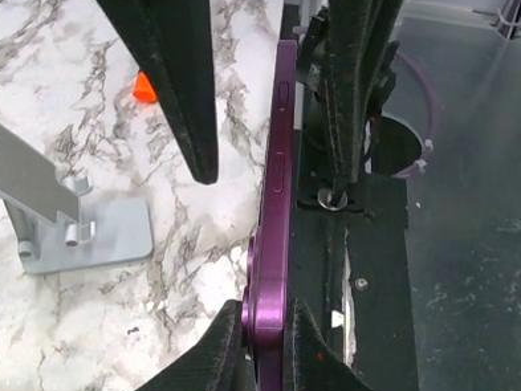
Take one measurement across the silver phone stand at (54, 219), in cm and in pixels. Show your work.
Physical span ≈ 9.1 cm
Edges: (26, 272), (76, 179)
Span in pixels = √((76 - 26)² + (272 - 179)²) = 106 px
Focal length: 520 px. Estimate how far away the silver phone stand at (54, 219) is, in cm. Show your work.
Depth = focal length · physical span / span in pixels = 520 · 9.1 / 106 = 44.6 cm
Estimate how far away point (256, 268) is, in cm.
13.0
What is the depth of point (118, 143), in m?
0.539
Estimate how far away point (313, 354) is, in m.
0.102
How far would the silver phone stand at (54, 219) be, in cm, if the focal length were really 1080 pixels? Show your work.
Depth = focal length · physical span / span in pixels = 1080 · 9.1 / 106 = 92.7 cm
